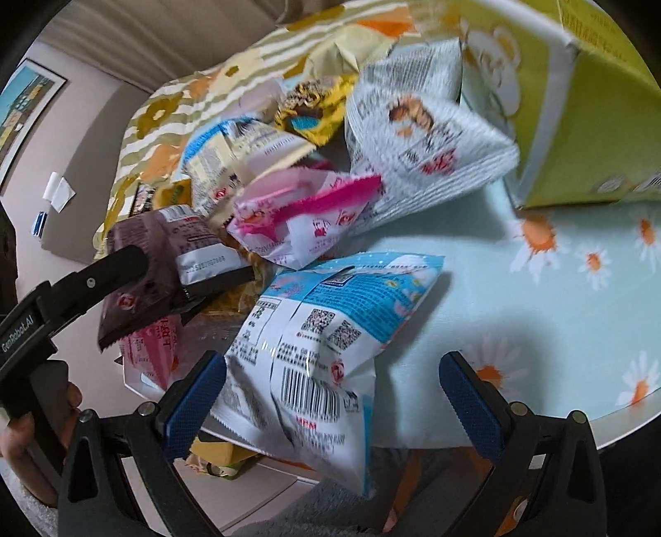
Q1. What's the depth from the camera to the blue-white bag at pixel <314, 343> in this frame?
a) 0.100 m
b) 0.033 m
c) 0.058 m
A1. a

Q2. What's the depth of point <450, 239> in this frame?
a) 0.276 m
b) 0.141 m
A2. b

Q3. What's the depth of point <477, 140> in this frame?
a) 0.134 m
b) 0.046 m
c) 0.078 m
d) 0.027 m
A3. c

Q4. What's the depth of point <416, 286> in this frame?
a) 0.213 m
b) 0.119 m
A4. b

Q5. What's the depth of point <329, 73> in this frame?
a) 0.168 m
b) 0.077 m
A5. a

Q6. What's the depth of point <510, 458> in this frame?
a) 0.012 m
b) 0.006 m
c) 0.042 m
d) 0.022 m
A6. c

